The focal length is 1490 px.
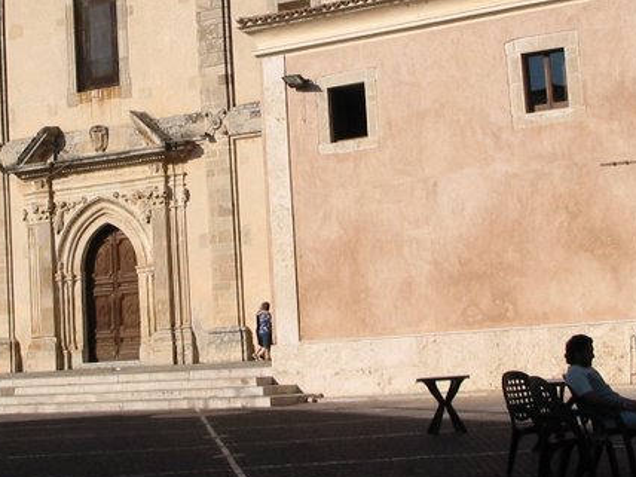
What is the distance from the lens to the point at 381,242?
71.8 ft

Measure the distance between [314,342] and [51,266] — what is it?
362 inches

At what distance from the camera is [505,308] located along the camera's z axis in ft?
69.1

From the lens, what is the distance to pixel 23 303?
30.1 metres

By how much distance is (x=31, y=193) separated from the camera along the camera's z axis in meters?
30.1

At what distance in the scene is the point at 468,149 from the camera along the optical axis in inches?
844

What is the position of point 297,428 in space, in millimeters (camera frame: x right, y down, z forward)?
(-233, 2115, 16922)

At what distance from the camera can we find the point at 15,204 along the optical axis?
99.7ft

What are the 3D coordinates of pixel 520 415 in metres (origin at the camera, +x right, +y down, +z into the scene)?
(1.51, 1.31, 11.42)

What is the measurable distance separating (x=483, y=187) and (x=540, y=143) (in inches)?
39.9

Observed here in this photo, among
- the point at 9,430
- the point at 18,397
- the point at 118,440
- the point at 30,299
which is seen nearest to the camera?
the point at 118,440

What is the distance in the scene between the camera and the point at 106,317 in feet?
96.8

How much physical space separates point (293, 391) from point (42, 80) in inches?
436

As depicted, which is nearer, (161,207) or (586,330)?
(586,330)

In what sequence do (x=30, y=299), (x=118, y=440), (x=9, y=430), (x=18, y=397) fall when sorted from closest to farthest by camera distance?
(x=118, y=440) → (x=9, y=430) → (x=18, y=397) → (x=30, y=299)

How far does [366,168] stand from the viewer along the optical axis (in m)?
22.1

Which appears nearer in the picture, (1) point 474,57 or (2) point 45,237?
(1) point 474,57

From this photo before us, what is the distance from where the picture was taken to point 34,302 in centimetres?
2990

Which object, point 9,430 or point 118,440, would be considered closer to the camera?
point 118,440

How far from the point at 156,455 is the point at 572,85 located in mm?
9188

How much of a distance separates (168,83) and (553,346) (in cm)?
1099

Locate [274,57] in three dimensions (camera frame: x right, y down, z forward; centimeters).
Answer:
(-67, -281, 2300)

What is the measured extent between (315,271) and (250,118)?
18.8 feet
